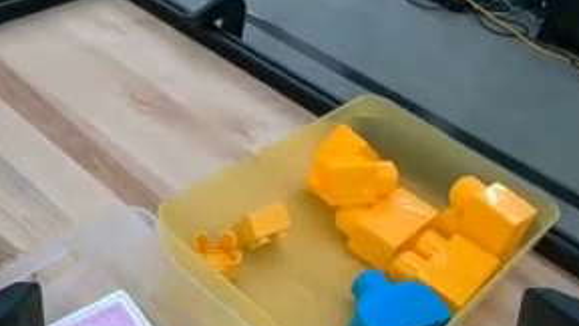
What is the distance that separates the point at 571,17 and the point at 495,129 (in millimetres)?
826

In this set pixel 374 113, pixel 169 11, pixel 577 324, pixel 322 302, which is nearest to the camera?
pixel 577 324

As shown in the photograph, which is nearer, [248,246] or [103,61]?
[248,246]

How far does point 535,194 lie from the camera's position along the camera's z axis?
0.520 m

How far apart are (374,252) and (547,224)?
0.417 ft

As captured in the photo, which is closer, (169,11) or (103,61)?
(103,61)

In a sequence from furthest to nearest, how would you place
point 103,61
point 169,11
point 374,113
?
point 169,11 > point 103,61 > point 374,113

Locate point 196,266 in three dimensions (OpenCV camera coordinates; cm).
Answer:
(-5.9, 6.5, 40.3)

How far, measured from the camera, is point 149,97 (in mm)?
636

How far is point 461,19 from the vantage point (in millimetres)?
2969

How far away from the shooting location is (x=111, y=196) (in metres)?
0.522

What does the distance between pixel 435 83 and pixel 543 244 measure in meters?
2.004

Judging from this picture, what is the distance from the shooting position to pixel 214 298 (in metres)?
0.397

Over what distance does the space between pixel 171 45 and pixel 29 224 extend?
30.5cm

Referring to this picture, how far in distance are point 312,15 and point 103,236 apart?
2.392 m

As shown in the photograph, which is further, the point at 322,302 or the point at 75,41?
the point at 75,41

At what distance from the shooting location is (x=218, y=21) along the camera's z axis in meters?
0.755

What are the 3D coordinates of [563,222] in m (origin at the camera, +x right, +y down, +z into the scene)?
(0.804, 0.178, 2.011)

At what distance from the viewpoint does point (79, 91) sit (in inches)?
24.54

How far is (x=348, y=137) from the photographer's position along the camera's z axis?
54.2cm

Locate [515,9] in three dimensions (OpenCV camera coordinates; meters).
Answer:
(1.014, -0.693, 3.119)

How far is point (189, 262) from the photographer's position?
0.406m

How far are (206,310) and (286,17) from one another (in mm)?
2402
